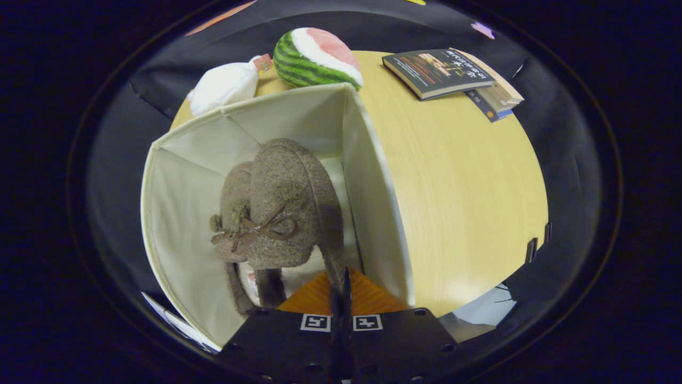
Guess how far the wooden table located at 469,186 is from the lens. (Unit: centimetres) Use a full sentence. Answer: Relative to the camera, the wooden table located at 469,186 sits at a depth of 26.9 cm.
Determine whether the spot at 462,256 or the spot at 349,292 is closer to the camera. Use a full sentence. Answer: Of the spot at 462,256 and the spot at 349,292, the shallower in depth is the spot at 349,292.
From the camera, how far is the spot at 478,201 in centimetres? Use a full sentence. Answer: The estimated depth of the spot at 478,201 from the camera is 26.6 cm.
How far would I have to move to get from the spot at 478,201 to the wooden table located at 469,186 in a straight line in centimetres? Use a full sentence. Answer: The spot at 478,201 and the wooden table located at 469,186 are 4.2 cm apart.
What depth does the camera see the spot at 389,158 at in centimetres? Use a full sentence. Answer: Seen from the camera, the spot at 389,158 lies at a depth of 26.5 cm.
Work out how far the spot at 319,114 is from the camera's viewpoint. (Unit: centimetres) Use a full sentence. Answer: In this image, the depth of the spot at 319,114 is roughly 13.0 cm.
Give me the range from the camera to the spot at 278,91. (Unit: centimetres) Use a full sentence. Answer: The camera is separated from the spot at 278,91 by 27.9 cm.
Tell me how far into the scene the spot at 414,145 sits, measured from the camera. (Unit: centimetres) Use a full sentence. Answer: The scene depth at the spot at 414,145 is 27.5 cm.
